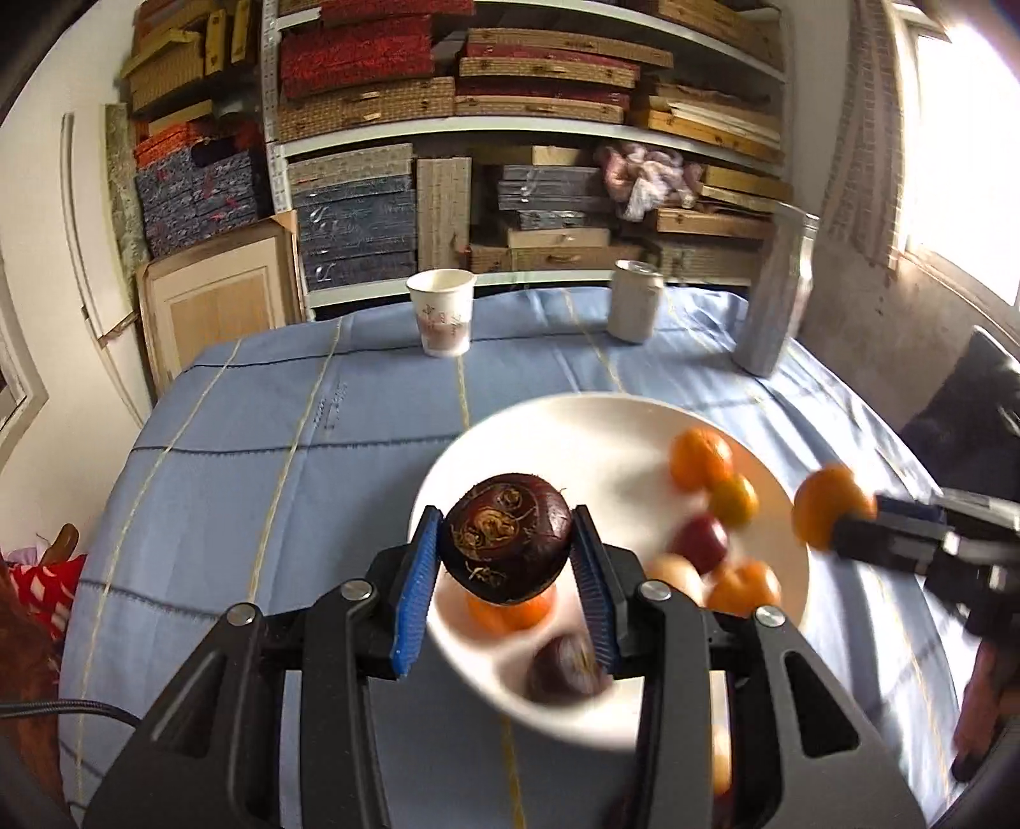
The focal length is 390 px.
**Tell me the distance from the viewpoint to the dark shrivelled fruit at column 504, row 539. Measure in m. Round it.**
0.11m

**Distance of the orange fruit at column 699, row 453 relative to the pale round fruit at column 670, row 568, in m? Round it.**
0.10m

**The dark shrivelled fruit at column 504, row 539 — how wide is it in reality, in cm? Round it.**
4cm

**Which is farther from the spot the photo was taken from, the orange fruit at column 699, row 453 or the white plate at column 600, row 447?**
the white plate

